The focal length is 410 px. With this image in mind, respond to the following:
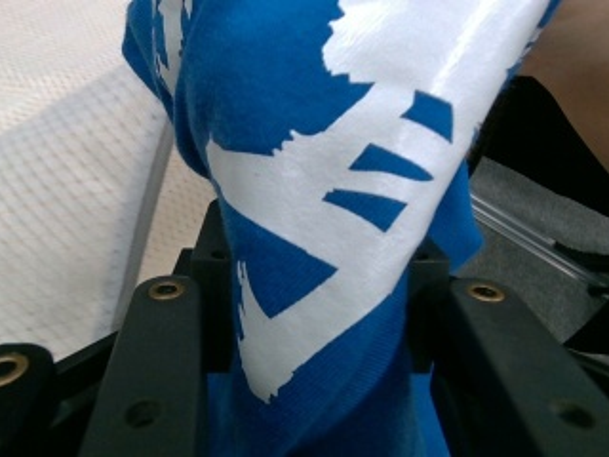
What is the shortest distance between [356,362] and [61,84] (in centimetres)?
34.2

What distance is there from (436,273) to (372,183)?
2.8 centimetres

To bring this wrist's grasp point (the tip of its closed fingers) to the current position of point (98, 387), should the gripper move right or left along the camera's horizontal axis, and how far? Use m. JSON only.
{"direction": "left", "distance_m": 0.037}

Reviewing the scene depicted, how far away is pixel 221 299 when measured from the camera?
0.082 m

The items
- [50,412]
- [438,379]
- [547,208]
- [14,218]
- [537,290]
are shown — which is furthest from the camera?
[547,208]

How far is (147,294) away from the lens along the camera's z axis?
0.072 metres

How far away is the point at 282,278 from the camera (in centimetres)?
6.9

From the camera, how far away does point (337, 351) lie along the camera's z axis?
71 mm

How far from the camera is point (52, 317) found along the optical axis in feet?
0.535

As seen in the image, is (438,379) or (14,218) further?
(14,218)

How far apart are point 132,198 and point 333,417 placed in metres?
0.124

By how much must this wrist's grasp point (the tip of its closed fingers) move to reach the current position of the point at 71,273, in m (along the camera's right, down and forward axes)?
(-0.097, 0.016, 0.050)

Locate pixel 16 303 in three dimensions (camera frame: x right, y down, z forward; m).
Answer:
(-0.119, 0.031, 0.161)

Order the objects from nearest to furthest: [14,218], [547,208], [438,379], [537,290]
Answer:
[438,379] < [14,218] < [537,290] < [547,208]

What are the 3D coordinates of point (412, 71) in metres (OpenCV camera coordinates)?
(0.016, -0.023, 0.061)

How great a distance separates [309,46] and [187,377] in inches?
1.97

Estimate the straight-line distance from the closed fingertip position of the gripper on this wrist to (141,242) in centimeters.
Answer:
9.1

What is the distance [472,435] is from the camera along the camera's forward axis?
2.64 inches

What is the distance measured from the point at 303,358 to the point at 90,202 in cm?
12.8

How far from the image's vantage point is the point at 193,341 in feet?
0.202

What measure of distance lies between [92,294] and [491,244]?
1.296 meters

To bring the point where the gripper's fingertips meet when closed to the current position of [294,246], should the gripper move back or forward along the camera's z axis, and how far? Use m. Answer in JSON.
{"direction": "back", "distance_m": 0.044}

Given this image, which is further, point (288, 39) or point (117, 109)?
point (117, 109)

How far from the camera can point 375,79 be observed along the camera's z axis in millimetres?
62

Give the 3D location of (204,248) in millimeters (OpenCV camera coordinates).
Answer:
(-21, 4, 85)

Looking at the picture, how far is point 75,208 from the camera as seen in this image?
0.160 meters
